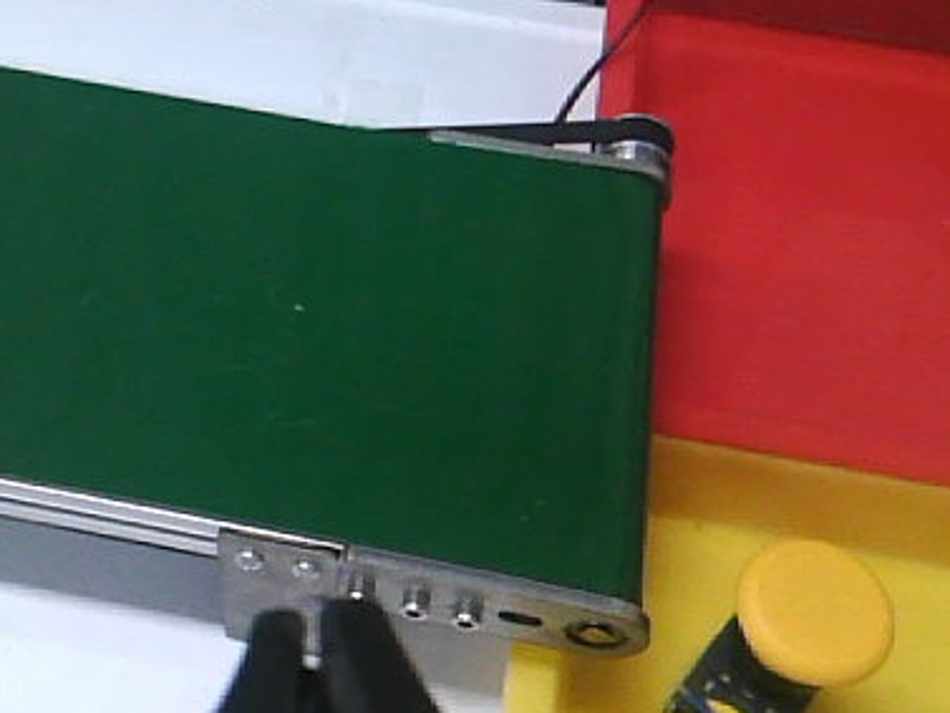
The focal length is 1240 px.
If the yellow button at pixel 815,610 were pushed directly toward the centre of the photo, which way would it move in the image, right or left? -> left
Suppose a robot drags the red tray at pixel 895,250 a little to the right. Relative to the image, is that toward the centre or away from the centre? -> away from the centre
